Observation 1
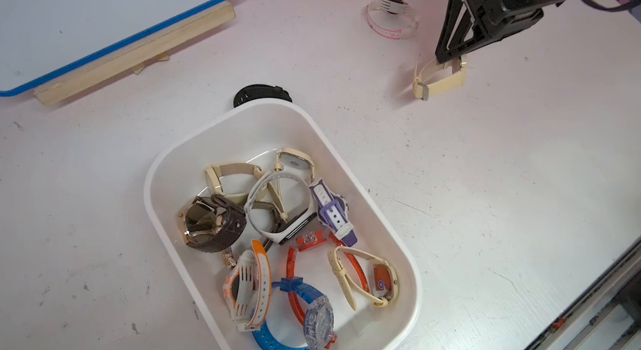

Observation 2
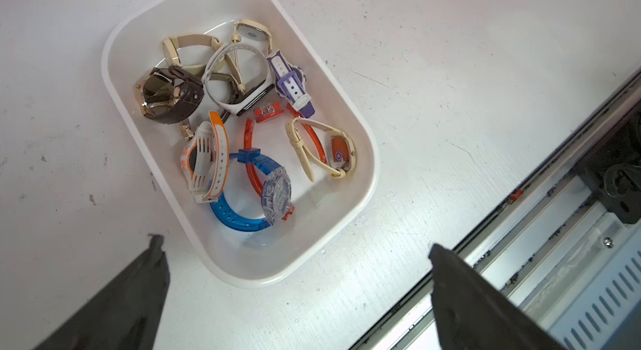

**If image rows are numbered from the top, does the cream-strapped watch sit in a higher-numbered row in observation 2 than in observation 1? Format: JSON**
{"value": "no"}

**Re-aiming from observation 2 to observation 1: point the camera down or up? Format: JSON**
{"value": "up"}

